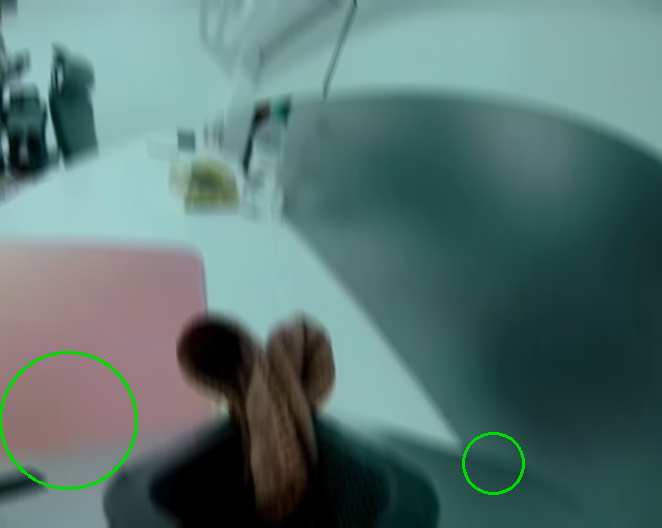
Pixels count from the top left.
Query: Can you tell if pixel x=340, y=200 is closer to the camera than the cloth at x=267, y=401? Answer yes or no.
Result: no
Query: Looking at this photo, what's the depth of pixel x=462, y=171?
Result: 189 millimeters
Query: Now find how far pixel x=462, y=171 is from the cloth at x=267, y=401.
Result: 215 millimeters
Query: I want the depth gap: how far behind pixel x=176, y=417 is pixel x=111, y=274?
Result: 69 millimeters
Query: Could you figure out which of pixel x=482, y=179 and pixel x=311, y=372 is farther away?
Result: pixel x=482, y=179
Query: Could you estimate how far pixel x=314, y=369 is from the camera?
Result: 102 millimeters
